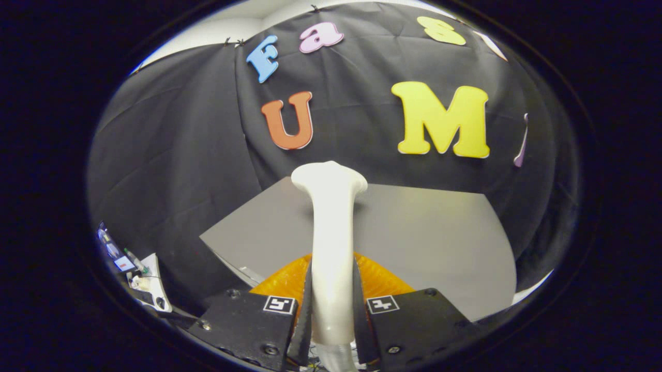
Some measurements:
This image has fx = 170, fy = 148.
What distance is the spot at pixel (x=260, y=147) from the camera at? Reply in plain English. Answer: The range from the camera to the spot at pixel (x=260, y=147) is 71.7 centimetres.
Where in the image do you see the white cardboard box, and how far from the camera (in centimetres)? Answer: I can't tell, because I don't see any white cardboard box.
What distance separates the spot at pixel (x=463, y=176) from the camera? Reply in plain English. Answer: The range from the camera to the spot at pixel (x=463, y=176) is 50.3 centimetres.
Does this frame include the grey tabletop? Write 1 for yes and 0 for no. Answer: 1
